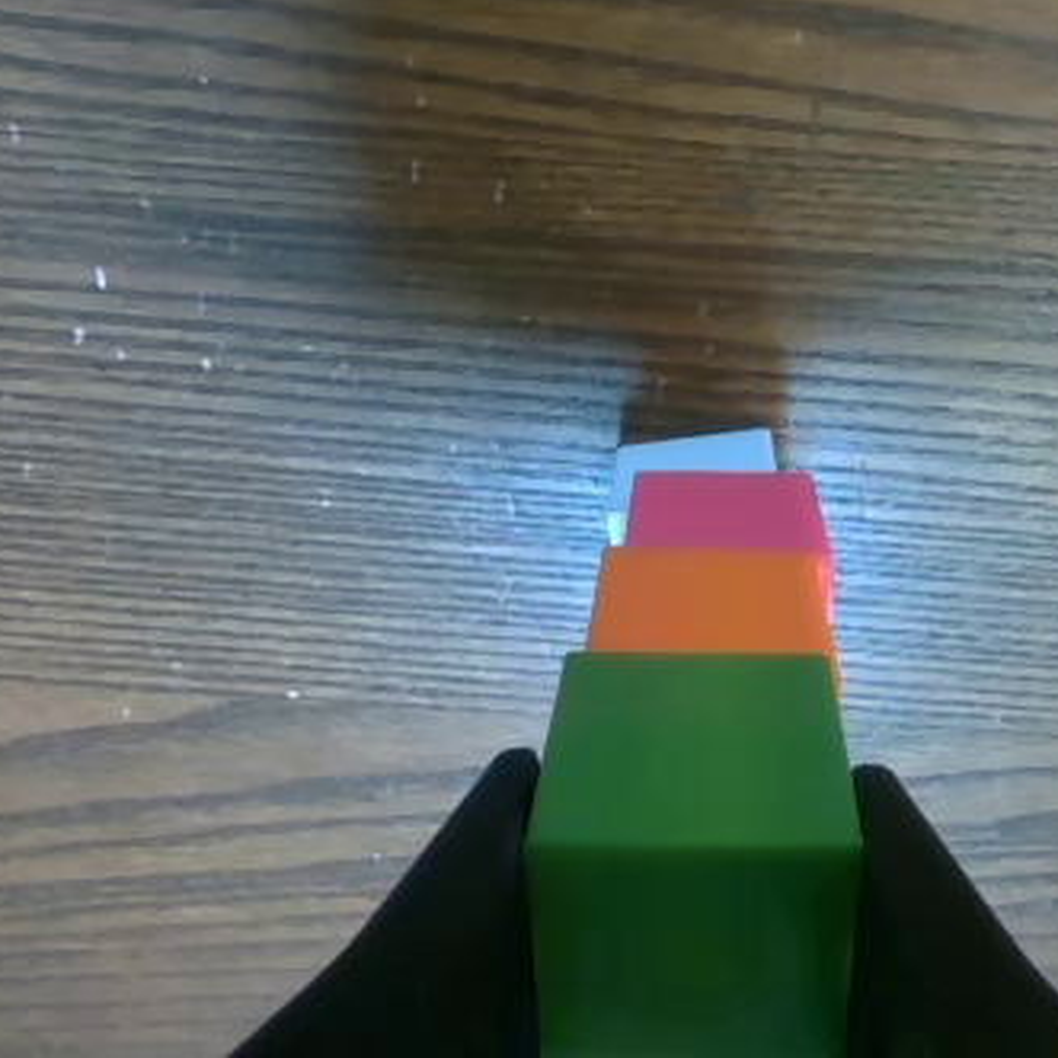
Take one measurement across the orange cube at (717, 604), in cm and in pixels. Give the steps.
Actual size ≈ 2.5 cm
Opposite edges: (600, 585), (830, 624)
Size in pixels = √((830 − 600)² + (624 − 585)²) = 233 px
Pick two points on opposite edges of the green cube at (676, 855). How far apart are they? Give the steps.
Actual size ≈ 2.5 cm
Opposite edges: (525, 855), (861, 855)
Size in pixels = 861 − 525 = 336 px
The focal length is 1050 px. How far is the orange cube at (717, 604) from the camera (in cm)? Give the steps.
Depth = focal length × actual size / size in pixels = 1050 × 2.5 / 233 = 11.3 cm
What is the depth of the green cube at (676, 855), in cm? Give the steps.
Depth = focal length × actual size / size in pixels = 1050 × 2.5 / 336 = 7.8 cm
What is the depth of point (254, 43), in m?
0.15
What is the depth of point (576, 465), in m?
0.18
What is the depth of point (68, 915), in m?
0.22
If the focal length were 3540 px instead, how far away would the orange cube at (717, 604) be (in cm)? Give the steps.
Depth = focal length × actual size / size in pixels = 3540 × 2.5 / 233 = 38.0 cm
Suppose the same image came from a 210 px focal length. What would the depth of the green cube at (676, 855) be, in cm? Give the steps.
Depth = focal length × actual size / size in pixels = 210 × 2.5 / 336 = 1.6 cm
